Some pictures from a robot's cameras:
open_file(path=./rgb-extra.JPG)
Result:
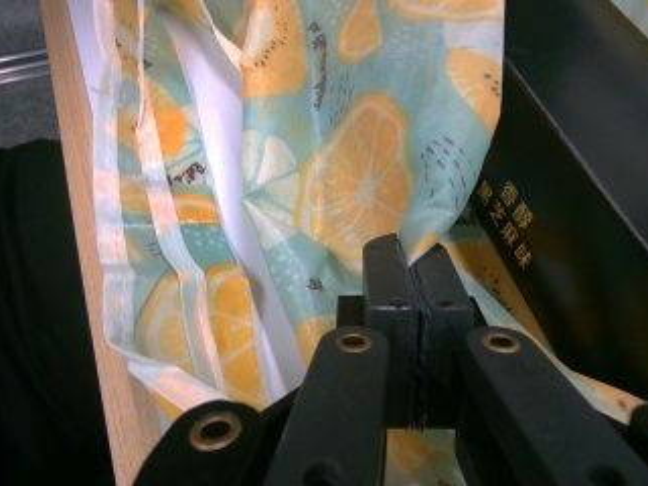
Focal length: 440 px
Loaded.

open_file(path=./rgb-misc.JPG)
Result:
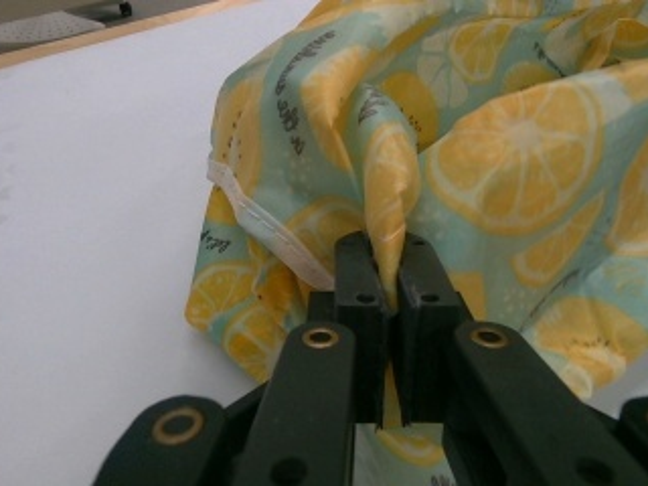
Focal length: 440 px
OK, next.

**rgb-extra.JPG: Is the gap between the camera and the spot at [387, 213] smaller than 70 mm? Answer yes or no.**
no

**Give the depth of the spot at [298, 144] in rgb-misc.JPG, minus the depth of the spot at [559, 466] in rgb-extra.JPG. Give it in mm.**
64

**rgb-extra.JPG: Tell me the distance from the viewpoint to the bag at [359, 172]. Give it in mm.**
123

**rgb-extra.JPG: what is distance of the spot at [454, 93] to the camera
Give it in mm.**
89

